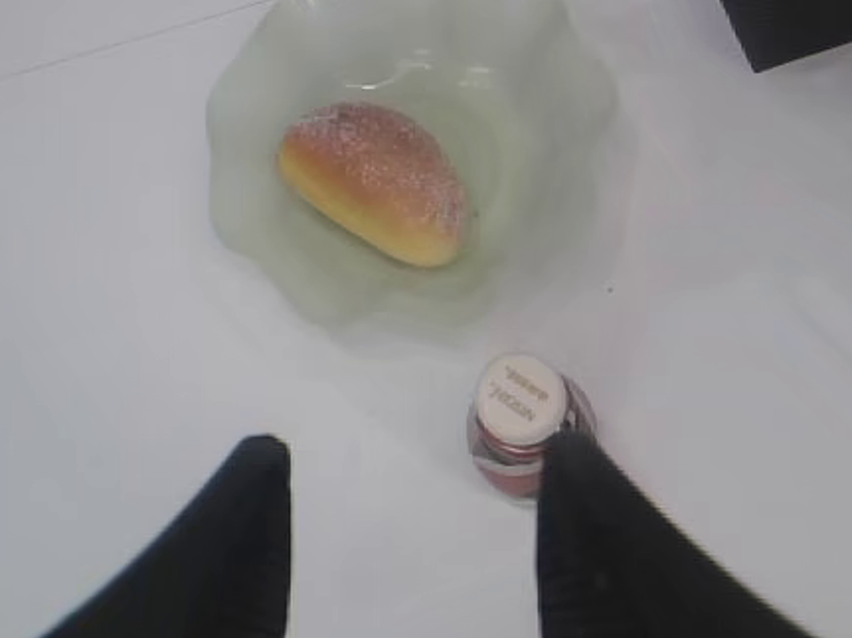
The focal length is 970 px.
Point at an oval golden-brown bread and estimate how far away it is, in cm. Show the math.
Pixel: (360, 160)
Endpoints: (299, 121), (464, 230)
Size in the image = √((464 - 299)² + (230 - 121)²) = 198 px
True size ≈ 10.5 cm
Depth = focal length × true size / size in the image = 970 × 10.5 / 198 = 51.4 cm
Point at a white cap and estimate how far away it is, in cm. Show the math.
Pixel: (522, 399)
Endpoints: (520, 354), (520, 445)
Size in the image = 445 - 354 = 91 px
True size ≈ 3.2 cm
Depth = focal length × true size / size in the image = 970 × 3.2 / 91 = 34.1 cm
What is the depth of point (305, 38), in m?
0.55
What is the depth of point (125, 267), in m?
0.57
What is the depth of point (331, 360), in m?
0.53
